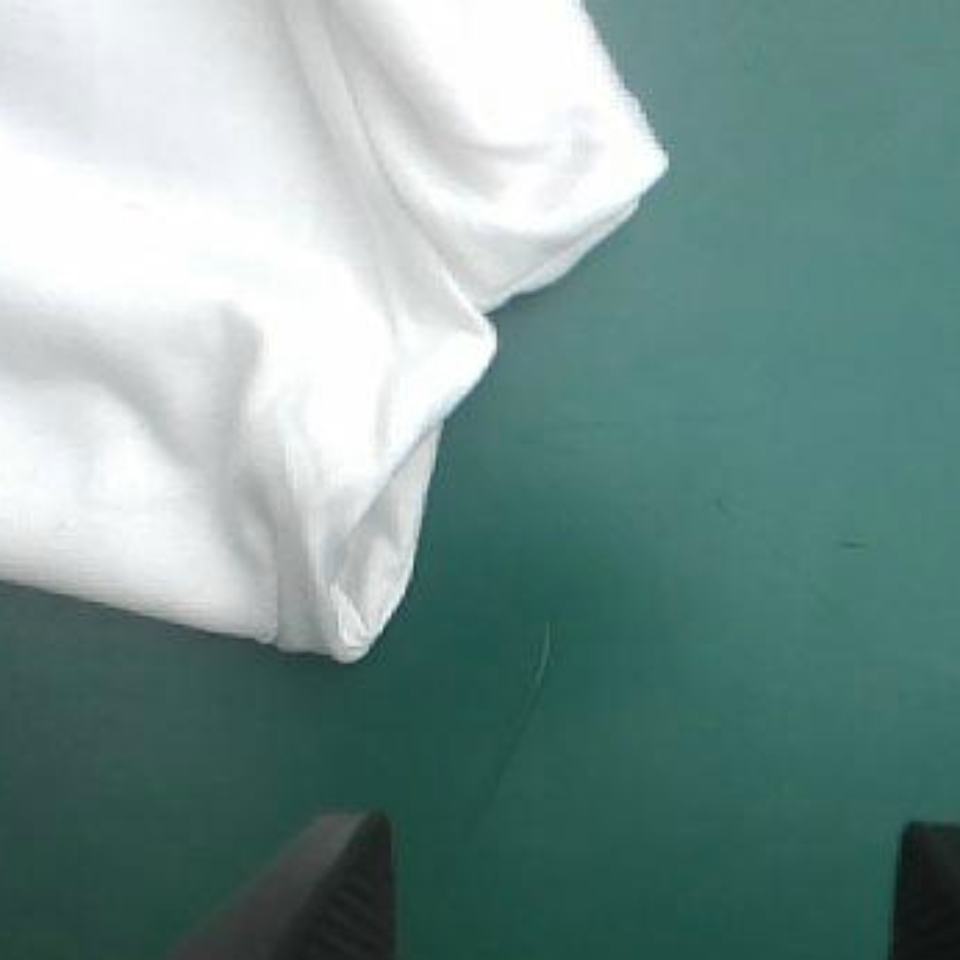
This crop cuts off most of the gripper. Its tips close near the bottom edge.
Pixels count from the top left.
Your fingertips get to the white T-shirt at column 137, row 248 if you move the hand 8 centimeters to the left, 4 centimeters up and 12 centimeters forward.
